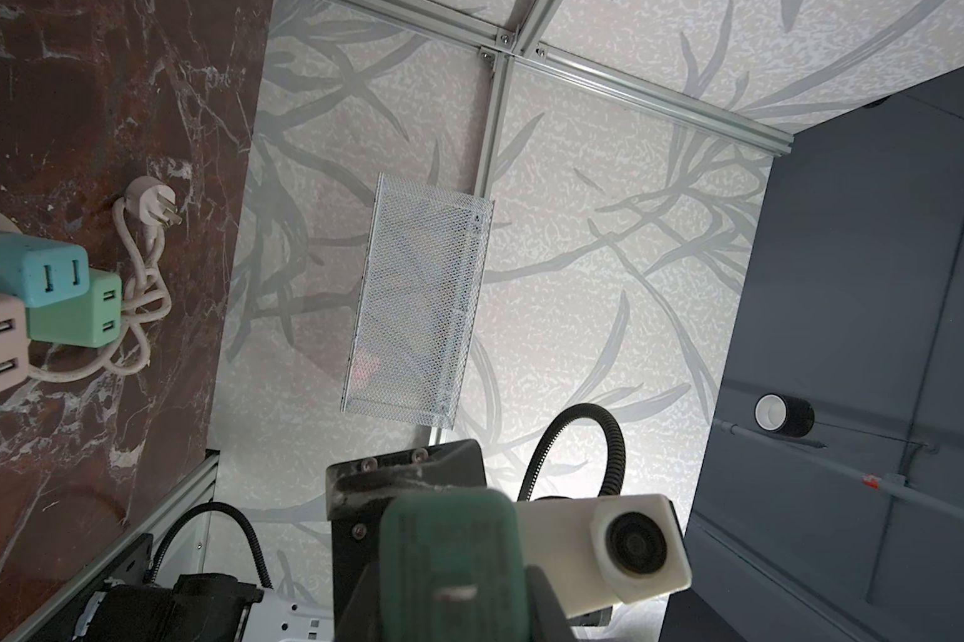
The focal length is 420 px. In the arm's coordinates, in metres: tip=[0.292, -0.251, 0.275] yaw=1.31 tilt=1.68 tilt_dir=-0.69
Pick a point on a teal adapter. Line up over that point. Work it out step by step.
Teal adapter: at (31, 268)
Where the gripper would land: left of the image
Offset right in the image ≈ -0.081 m (measured parallel to the ground, though from here the point appears right of the landing spot)
Offset up in the image ≈ -0.132 m
Image right, in the arm's axes = (cos(yaw), sin(yaw)) = (cos(1.31), sin(1.31)) = (0.258, 0.966)
Image up, in the arm's axes = (-sin(yaw), cos(yaw)) = (-0.966, 0.258)
Move = offset right * image right + offset up * image up = -0.081 * (0.258, 0.966) + (-0.132) * (-0.966, 0.258) = (0.107, -0.112) m
Goal = tip + move = (0.292, -0.251) + (0.107, -0.112) = (0.399, -0.363) m
Length of the move = sqrt(0.107^2 + (-0.112)^2) = 0.155 m
Lined up before moving (within 0.02 m)? 0.155 >= 0.02, so no
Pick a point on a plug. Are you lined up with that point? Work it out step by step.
Plug: at (81, 321)
Where the gripper would land: left of the image
Offset right in the image ≈ -0.132 m (measured parallel to the ground, though from here the point appears right of the landing spot)
Offset up in the image ≈ -0.145 m
Image right, in the arm's axes = (cos(yaw), sin(yaw)) = (cos(1.31), sin(1.31)) = (0.258, 0.966)
Image up, in the arm's axes = (-sin(yaw), cos(yaw)) = (-0.966, 0.258)
Move = offset right * image right + offset up * image up = -0.132 * (0.258, 0.966) + (-0.145) * (-0.966, 0.258) = (0.106, -0.165) m
Goal = tip + move = (0.292, -0.251) + (0.106, -0.165) = (0.398, -0.416) m
Length of the move = sqrt(0.106^2 + (-0.165)^2) = 0.196 m
Lined up (within 0.02 m)? 0.196 >= 0.02, so no
